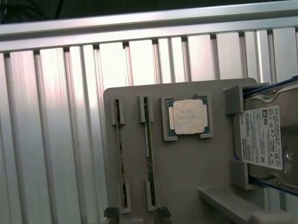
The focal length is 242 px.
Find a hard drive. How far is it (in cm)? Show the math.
Pixel: (280, 144)
Edge pixels: (277, 86), (277, 187)
Apparent size = 187 − 86 = 101 px
Real size ≈ 10.1 cm
Depth = focal length × real size / apparent size = 242 × 10.1 / 101 = 24.2 cm
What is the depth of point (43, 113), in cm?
32.5
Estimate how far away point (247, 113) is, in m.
0.28
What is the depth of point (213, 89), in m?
0.32
